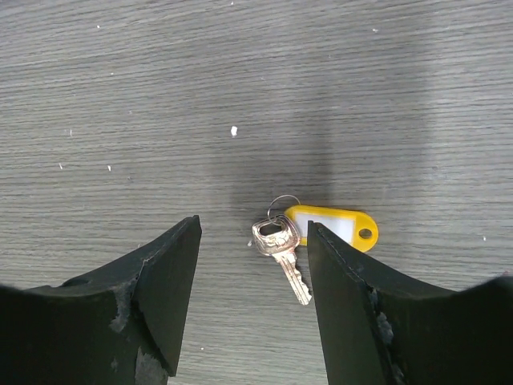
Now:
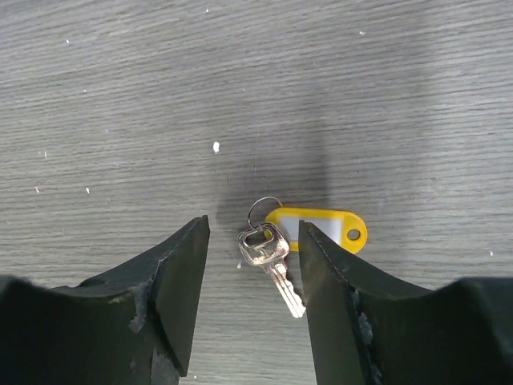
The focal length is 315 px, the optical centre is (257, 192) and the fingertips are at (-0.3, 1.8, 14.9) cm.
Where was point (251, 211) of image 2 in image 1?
[264, 193]
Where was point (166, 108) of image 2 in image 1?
[188, 93]
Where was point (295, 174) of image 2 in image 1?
[307, 159]
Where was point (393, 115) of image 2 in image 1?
[400, 108]
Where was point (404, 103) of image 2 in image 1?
[410, 97]
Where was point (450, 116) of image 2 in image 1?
[453, 110]
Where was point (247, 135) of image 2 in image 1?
[263, 121]
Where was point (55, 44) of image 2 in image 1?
[86, 29]
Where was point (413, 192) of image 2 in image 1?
[415, 179]
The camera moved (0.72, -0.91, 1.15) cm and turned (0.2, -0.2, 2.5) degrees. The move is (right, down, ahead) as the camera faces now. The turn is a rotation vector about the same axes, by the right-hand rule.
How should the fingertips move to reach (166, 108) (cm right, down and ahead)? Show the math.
Match in image 1: (188, 93)
Lens distortion: small
Corrected for the turn = (188, 93) rotated by (-0.2, 0.2, -2.5) degrees = (185, 97)
Disparity in x = 185 - 166 = 19 px
Pixels from centre = 185 - 257 = -72 px
Depth = (focal length * move right - pixels from centre * move ahead) / disparity = (315 * 0.72 - (-72) * 1.15) / 19 = (226.8 - (-82.8)) / 19 = 309.6 / 19 = 16.3 cm
Right of the camera = (x - centre x) * depth / focal length = (166 - 257) * 16.3 / 315 = -4.7 cm
Down from the camera = (y - centre y) * depth / focal length = (108 - 192) * 16.3 / 315 = -4.3 cm
Offset = (right, down, depth) - fingertips = (-4.7, -4.3, 16.3) - (-0.3, 1.8, 14.9) = (-4.4, -6.1, 1.4) cm
Would closing now pinch that exact spot? no
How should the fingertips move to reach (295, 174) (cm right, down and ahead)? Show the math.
Match in image 1: (307, 159)
Lens distortion: small
Corrected for the turn = (307, 159) rotated by (-0.2, 0.2, -2.5) degrees = (307, 158)
Disparity in y = 158 - 174 = -16 px
Pixels from centre = 158 - 192 = -34 px
Depth = (focal length * move down - pixels from centre * move ahead) / disparity = (315 * (-0.91) - (-34) * 1.15) / (-16) = (-286.65 - (-39.1)) / (-16) = -247.55 / (-16) = 15.5 cm
Right of the camera = (x - centre x) * depth / focal length = (295 - 257) * 15.5 / 315 = 1.9 cm
Down from the camera = (y - centre y) * depth / focal length = (174 - 192) * 15.5 / 315 = -0.9 cm
Offset = (right, down, depth) - fingertips = (1.9, -0.9, 15.5) - (-0.3, 1.8, 14.9) = (2.2, -2.7, 0.6) cm
Would closing now pinch that exact spot? no
